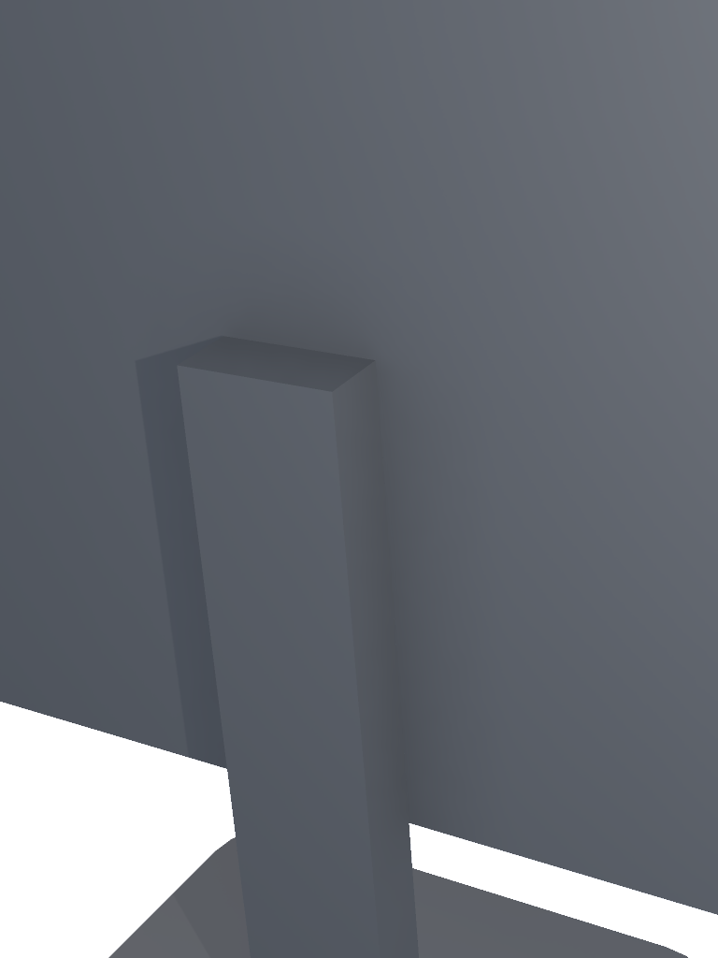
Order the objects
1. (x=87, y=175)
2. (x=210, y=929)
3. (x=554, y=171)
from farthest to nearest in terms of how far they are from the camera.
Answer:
(x=210, y=929) → (x=87, y=175) → (x=554, y=171)

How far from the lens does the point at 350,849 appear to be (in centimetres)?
60.5

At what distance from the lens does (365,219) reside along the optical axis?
0.530 meters

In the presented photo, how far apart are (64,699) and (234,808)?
0.322 feet

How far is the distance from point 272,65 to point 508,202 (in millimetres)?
81

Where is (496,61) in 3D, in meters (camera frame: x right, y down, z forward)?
(0.037, -0.111, 0.487)

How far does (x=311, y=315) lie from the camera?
1.819 feet

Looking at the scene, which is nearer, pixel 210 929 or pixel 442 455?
pixel 442 455

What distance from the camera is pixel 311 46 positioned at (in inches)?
20.26

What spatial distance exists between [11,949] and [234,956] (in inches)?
3.81

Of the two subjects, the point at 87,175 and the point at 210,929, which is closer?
the point at 87,175

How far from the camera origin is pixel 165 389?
598 millimetres

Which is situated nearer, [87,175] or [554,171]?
[554,171]

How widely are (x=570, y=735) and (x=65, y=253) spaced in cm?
22.3

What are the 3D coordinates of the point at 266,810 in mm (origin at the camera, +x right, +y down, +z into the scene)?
(-31, 112, 618)

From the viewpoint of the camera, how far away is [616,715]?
21.99 inches

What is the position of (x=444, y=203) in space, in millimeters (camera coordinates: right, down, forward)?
(24, -77, 514)

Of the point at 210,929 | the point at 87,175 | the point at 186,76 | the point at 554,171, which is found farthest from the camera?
the point at 210,929

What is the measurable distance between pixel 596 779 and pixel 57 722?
1.284 feet

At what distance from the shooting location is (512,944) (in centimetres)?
71.3

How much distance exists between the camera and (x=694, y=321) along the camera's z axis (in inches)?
19.26

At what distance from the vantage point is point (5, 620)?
0.689m

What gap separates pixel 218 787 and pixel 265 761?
236 mm
